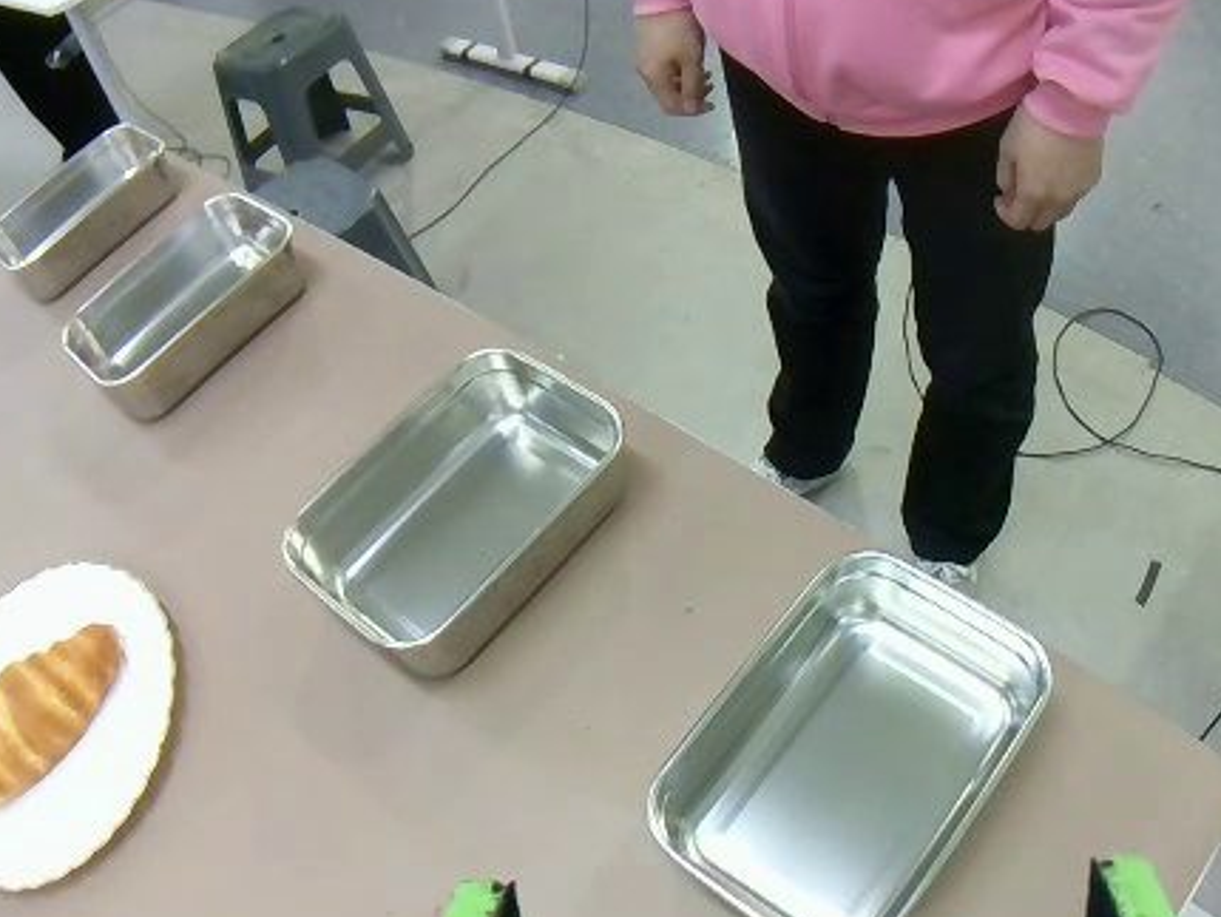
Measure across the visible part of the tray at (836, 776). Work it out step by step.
Physical size ~ 13.0 cm
Opposite edges: (742, 671), (964, 830)
Size in pixels = sqrt((964 - 742)**2 + (830 - 671)**2) = 273 px
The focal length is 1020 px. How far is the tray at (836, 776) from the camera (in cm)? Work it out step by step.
Distance = focal length * physical size / size in pixels = 1020 * 13.0 / 273 = 48.6 cm
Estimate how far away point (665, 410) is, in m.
1.82
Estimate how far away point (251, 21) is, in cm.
274.1
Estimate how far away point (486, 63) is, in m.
2.41
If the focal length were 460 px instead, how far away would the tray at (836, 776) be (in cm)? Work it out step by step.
Distance = focal length * physical size / size in pixels = 460 * 13.0 / 273 = 21.9 cm
